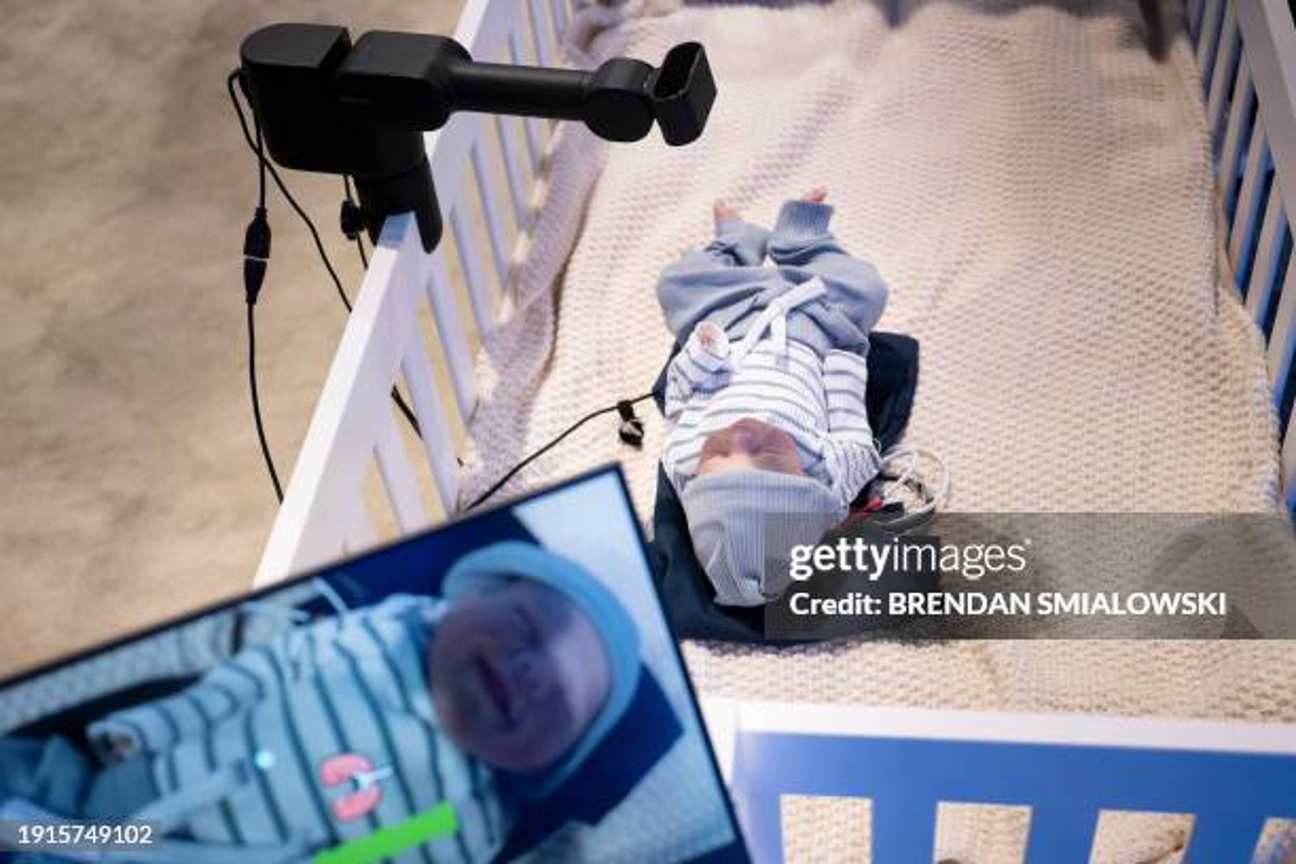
the black camera arm at column 426, row 92–the baby doll at column 767, row 392 distance	0.46 meters
deeper object, the surface at column 115, row 445 vs the baby doll at column 767, row 392	the surface at column 115, row 445
the surface at column 727, row 718 depth value	1.67 meters
the black camera arm at column 426, row 92 depth (from camera)	2.03 meters
the surface at column 1216, row 494 depth (from camera)	2.22 meters
the surface at column 1208, row 657 depth (from camera)	2.09 meters
